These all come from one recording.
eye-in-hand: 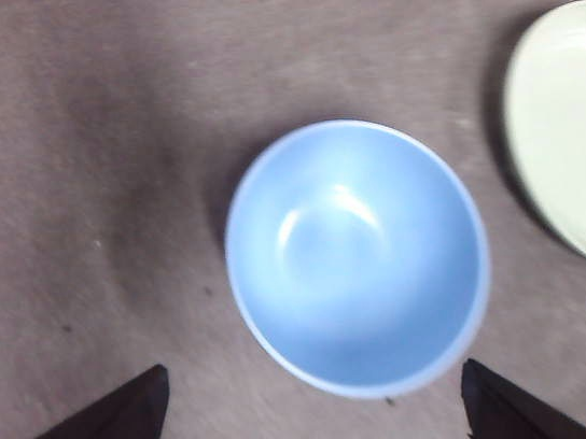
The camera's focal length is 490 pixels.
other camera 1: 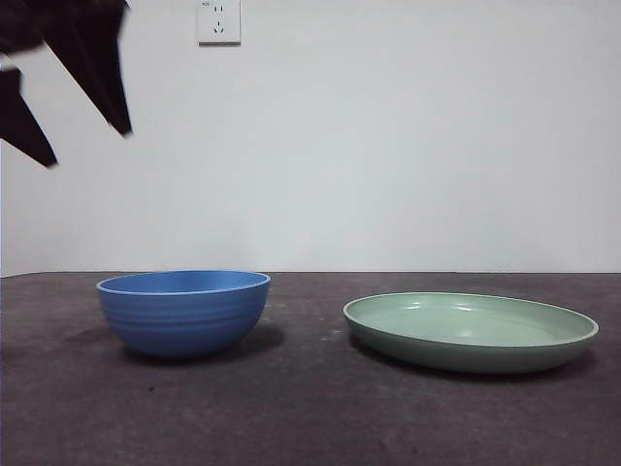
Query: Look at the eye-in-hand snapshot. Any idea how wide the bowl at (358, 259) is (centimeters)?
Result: 13.8
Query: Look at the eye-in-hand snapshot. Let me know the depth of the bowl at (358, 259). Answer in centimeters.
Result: 29.4
